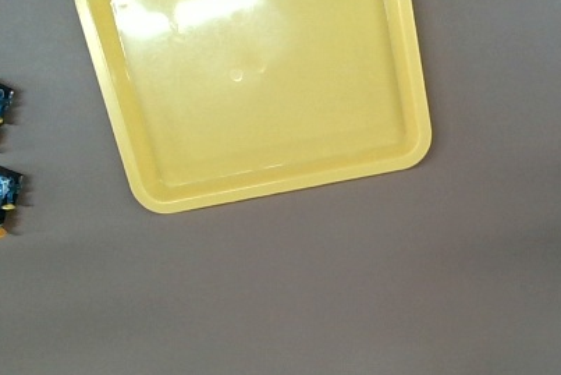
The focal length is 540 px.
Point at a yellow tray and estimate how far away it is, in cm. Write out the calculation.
Location: (256, 57)
Opposite edges: (101, 93), (415, 30)
Size in pixels = sqrt((415 - 101)**2 + (93 - 30)**2) = 320 px
Real size ~ 33.6 cm
Depth = focal length * real size / size in pixels = 540 * 33.6 / 320 = 56.7 cm
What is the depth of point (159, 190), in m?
0.607
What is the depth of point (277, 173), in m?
0.605
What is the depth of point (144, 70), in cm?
58.6
